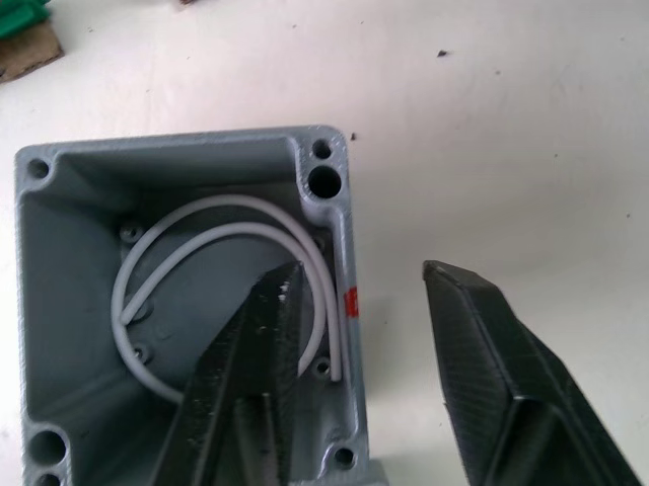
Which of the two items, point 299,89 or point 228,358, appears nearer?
point 228,358

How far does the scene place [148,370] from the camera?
10.9 centimetres

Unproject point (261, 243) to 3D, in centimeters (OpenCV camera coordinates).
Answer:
(-1.8, 0.1, 11.3)

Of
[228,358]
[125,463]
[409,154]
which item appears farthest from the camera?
[409,154]

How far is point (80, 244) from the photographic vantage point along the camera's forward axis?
96mm

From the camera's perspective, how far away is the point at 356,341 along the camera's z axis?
0.083 meters

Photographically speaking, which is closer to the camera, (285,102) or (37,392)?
(37,392)

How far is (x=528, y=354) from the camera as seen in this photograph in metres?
0.064

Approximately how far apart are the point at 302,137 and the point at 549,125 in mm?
94

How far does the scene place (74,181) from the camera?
0.088 metres

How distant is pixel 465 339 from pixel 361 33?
0.356 feet

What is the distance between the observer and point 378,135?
131 mm

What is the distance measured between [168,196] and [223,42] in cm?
6.0

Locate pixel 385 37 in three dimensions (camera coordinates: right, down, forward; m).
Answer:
(0.020, -0.069, 0.134)

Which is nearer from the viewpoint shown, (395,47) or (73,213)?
(73,213)

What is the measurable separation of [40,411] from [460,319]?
8.7cm

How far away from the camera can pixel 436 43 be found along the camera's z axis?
0.133 m

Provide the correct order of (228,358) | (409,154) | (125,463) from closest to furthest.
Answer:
(228,358) → (125,463) → (409,154)

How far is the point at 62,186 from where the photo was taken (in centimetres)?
8.7

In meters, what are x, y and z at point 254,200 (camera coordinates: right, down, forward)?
(-0.020, -0.011, 0.111)

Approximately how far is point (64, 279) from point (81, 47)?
91mm

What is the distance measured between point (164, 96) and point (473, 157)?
4.12 inches

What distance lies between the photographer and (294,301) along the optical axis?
0.083 meters
